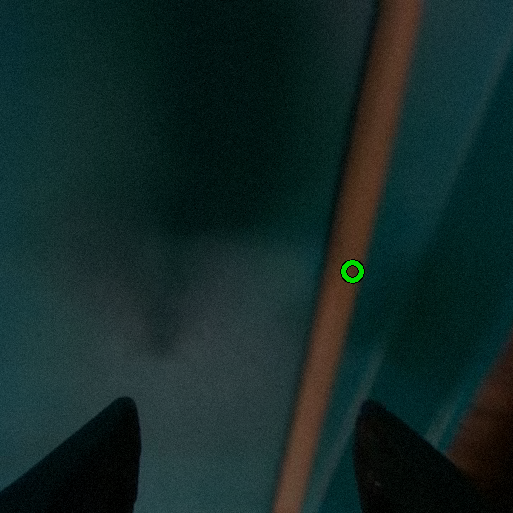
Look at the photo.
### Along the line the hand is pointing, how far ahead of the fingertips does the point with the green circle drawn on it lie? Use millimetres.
15 millimeters

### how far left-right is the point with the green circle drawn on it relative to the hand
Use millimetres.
23 millimeters right

